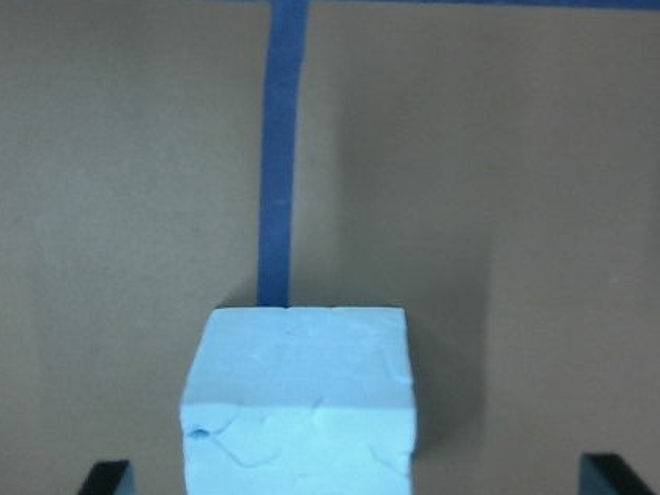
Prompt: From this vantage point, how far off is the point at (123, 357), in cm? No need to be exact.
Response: 26 centimetres

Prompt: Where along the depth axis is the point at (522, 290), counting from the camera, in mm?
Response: 250 millimetres

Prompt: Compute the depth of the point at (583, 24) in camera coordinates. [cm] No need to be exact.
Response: 22 centimetres

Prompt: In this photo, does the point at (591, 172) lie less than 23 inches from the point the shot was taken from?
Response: yes

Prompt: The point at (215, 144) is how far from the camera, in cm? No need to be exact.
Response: 23 centimetres

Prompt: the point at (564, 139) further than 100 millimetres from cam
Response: yes

